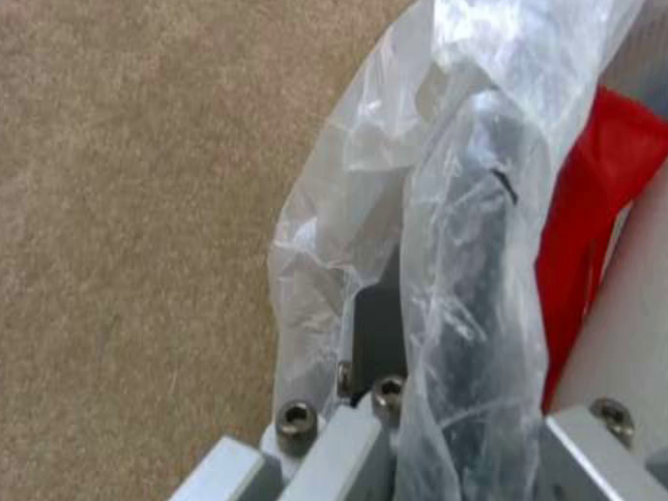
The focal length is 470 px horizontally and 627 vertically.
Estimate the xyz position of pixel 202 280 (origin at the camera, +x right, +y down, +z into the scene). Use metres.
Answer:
(-0.097, 0.017, 0.360)

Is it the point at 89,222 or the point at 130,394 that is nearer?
the point at 130,394

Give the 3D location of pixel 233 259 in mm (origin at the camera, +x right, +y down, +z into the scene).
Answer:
(-77, 6, 373)

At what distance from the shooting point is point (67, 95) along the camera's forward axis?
0.384 metres

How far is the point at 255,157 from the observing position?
41.3 centimetres

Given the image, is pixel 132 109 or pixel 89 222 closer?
pixel 89 222

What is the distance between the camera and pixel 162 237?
364mm

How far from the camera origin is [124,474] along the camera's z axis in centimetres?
30.0

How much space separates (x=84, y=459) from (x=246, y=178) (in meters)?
0.194

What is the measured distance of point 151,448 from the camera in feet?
1.015

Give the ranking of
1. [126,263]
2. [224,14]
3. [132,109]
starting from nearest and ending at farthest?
1. [126,263]
2. [132,109]
3. [224,14]

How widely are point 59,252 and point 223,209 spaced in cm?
11.4

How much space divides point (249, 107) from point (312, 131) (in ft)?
0.188

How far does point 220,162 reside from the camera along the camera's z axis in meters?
0.401

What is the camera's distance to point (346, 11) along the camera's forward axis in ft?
1.687

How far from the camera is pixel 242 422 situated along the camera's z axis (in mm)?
331

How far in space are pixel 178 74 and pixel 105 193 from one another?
0.345 feet
